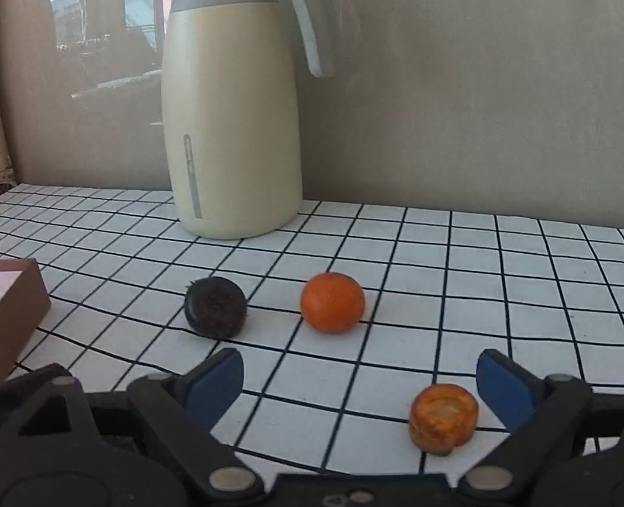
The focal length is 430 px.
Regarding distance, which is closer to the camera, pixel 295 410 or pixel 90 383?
pixel 295 410

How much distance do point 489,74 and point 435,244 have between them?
18.4cm

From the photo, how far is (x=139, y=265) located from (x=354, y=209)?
0.223 metres

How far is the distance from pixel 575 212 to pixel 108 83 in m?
0.621

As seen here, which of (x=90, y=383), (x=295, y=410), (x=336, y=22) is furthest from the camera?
(x=336, y=22)

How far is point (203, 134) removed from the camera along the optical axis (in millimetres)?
360

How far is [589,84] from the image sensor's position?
35.1cm

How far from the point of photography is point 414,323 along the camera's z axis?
0.286 meters

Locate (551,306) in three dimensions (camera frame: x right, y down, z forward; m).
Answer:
(0.176, 0.039, 0.286)

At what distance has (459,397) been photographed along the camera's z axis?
0.647 ft

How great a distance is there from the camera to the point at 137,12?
1.554ft

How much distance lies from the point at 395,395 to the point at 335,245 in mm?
181

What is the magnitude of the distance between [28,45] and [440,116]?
25.88 inches

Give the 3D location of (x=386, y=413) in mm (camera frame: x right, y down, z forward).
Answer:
(39, 86, 222)

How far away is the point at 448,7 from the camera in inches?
14.47

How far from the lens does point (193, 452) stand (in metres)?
0.064

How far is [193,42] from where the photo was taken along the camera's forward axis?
1.087 ft

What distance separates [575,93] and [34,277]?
0.523 meters

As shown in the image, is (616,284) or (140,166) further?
(140,166)

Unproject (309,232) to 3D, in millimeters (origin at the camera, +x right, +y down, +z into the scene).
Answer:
(-3, -20, 415)

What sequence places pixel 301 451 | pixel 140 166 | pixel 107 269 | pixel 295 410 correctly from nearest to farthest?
pixel 301 451 < pixel 295 410 < pixel 107 269 < pixel 140 166

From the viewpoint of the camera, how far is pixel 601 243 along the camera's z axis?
1.170ft

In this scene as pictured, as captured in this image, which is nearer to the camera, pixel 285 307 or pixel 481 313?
pixel 481 313
